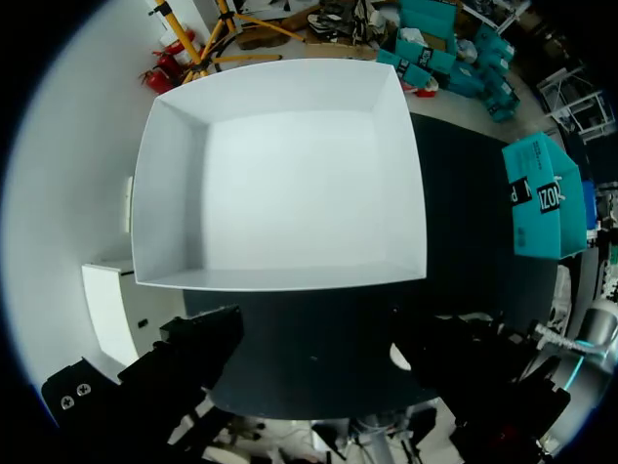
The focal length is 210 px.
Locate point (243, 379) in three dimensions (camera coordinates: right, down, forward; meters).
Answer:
(-0.144, 0.316, 0.345)

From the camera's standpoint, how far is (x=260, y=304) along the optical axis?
346 millimetres

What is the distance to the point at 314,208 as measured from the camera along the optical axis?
343 millimetres

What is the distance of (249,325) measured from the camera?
34.6cm

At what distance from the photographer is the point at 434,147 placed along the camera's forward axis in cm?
34.3

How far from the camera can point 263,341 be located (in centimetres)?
34.5

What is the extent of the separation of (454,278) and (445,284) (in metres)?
0.025

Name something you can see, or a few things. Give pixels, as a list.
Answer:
- teal box (545,193)

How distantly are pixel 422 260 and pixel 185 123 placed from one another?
0.462m

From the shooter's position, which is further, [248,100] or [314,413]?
[314,413]

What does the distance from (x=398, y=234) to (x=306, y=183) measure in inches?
6.80

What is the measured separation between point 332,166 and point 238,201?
174mm

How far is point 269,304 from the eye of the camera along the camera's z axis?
345mm

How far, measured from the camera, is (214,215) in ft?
1.141

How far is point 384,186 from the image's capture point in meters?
0.323

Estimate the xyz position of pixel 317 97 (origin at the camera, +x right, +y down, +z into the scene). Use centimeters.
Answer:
(1.3, -23.2, 30.1)

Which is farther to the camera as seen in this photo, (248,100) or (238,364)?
(238,364)
